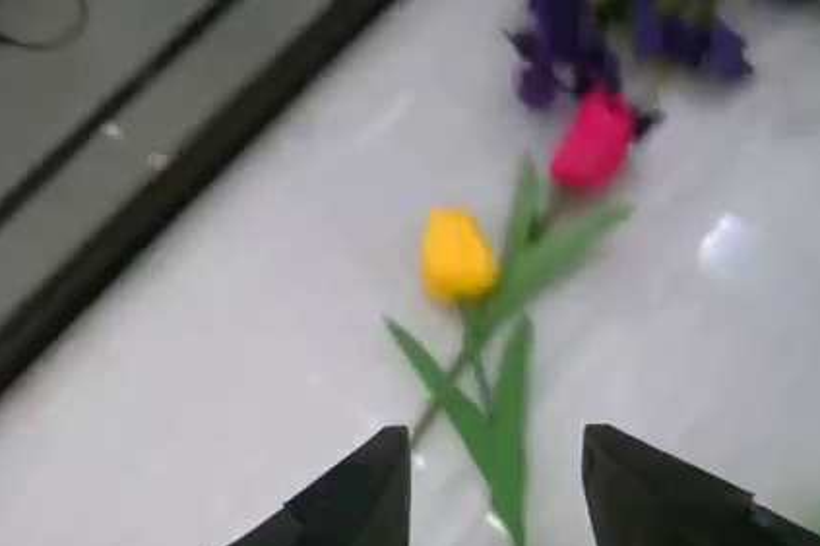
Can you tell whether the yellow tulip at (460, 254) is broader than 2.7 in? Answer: No
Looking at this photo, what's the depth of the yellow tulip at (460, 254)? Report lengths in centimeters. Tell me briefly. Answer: The distance between the lens and the yellow tulip at (460, 254) is 28.5 cm.
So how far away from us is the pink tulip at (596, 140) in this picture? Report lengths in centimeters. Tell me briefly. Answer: Looking through the camera, the pink tulip at (596, 140) is about 28.9 cm away.
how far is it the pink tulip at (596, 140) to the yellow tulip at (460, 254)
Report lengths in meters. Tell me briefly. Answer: Between the pink tulip at (596, 140) and the yellow tulip at (460, 254), the distance is 0.083 m.
